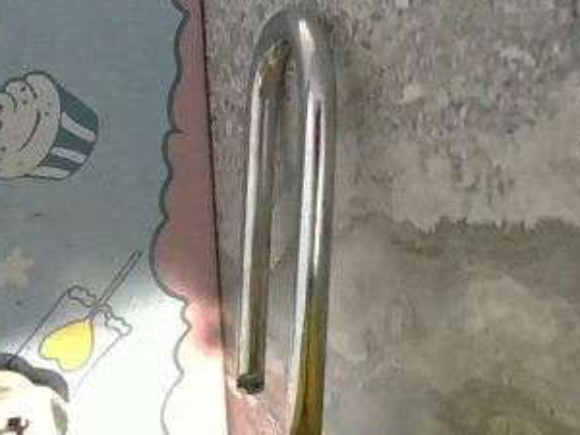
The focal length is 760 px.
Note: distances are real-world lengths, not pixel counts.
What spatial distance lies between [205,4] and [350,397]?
2.57 inches

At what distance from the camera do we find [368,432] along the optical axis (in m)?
0.10

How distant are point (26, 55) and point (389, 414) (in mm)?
72

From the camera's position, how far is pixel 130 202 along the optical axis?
0.410ft

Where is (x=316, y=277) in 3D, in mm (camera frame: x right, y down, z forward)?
(3, 6, 82)

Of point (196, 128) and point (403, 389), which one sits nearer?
point (403, 389)

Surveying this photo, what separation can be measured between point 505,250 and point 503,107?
0.045ft

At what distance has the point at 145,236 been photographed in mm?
128

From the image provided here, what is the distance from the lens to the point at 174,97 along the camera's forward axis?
0.408 feet

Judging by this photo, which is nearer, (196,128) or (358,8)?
(358,8)

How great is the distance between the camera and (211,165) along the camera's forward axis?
13.2 cm

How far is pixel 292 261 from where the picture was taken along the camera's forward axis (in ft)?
0.36

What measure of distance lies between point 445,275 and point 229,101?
5.4cm

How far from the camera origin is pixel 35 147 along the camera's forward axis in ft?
0.38

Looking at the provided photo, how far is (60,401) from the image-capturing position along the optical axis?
129mm

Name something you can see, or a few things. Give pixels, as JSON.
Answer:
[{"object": "steel shackle", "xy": [296, 203]}]

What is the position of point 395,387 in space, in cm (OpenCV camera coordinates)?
(1.3, 2.1, 9.5)

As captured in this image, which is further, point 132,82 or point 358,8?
point 132,82
